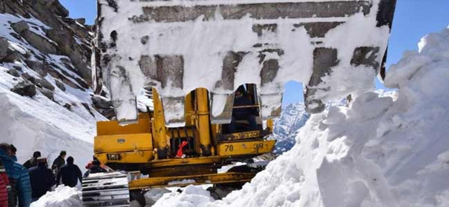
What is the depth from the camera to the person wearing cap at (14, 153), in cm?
610.4
